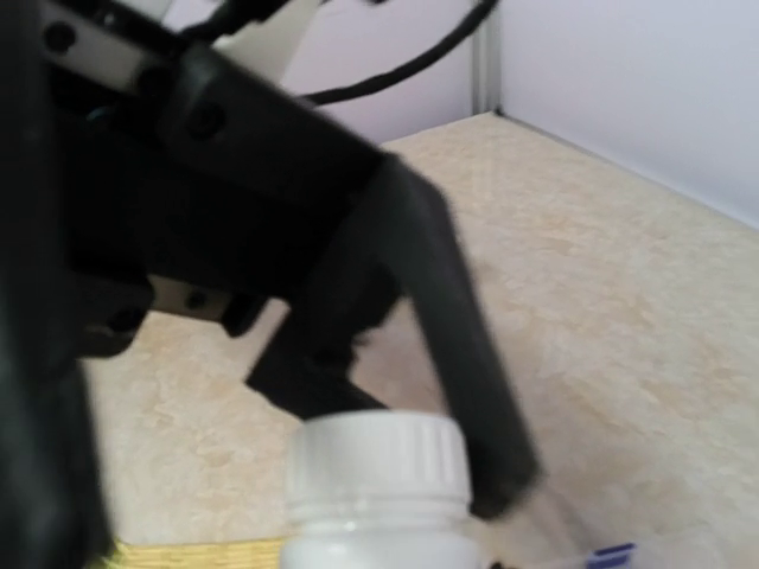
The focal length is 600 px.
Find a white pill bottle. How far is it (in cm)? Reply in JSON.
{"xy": [377, 479], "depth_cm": 8.2}
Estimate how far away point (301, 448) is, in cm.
9.0
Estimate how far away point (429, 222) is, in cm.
13.0
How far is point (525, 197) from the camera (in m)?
0.66
